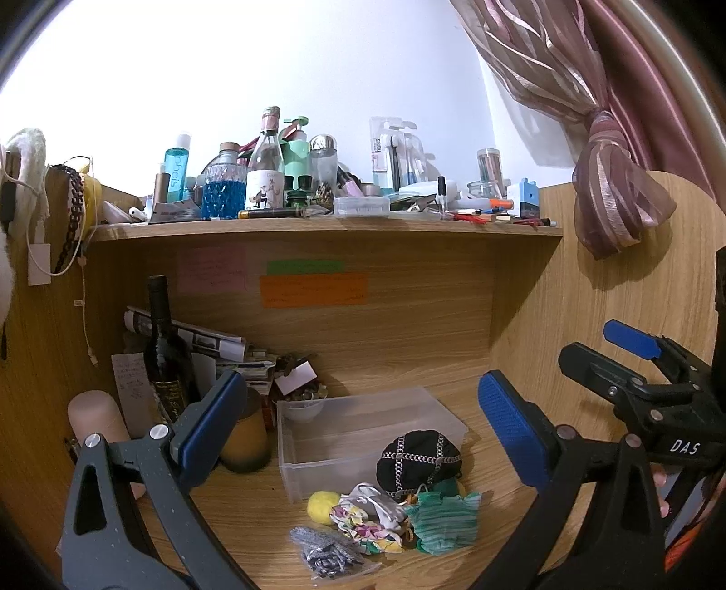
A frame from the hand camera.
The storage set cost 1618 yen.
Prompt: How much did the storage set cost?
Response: 1618 yen

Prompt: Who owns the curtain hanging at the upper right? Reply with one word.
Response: Unknown

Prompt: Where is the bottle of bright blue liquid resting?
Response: On the wooden shelf

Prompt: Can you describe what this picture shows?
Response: A wooden desk nook holds a clear plastic bin, crumpled cloths and a dark bottle below a shelf crowded with bottles, with black and blue gripper parts in the foreground.

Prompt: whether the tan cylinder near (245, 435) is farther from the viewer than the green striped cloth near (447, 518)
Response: yes

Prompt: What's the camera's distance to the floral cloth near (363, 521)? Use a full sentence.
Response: From where the picture was taken, the floral cloth near (363, 521) is about 20.2 cm away.

